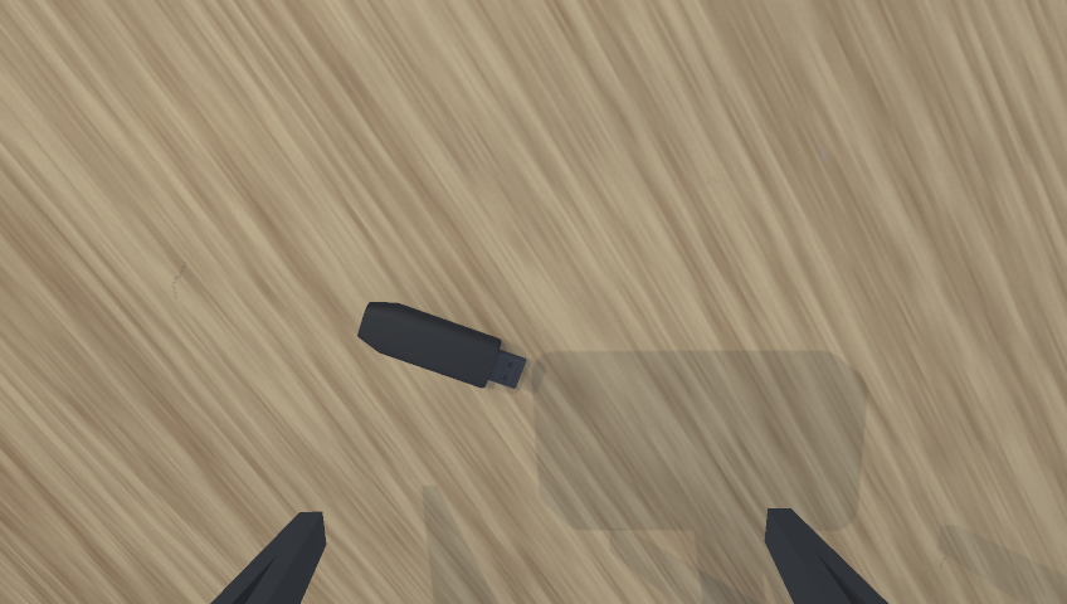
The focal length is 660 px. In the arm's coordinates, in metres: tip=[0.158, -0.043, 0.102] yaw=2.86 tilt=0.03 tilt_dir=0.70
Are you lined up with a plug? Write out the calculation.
Plug: pixel (438, 345)
Going straight down, the gripper lands at: (546, 391)
Offset right in the image ≈ -0.025 m
Offset up in the image ≈ 0.016 m
Image right, in the arm's axes = (cos(yaw), sin(yaw)) = (cos(2.86), sin(2.86)) = (-0.961, 0.278)
Image up, in the arm's axes = (-sin(yaw), cos(yaw)) = (-0.278, -0.961)
Move = offset right · image right + offset up · image up = -0.025 · (-0.961, 0.278) + 0.016 · (-0.278, -0.961) = (0.020, -0.022) m
Goal = tip + move = (0.158, -0.043) + (0.020, -0.022) = (0.178, -0.065) m
Length of the move = √(0.020² + (-0.022)²) = 0.030 m
Lined up (within 0.02 m)? 0.030 ≥ 0.02, so no
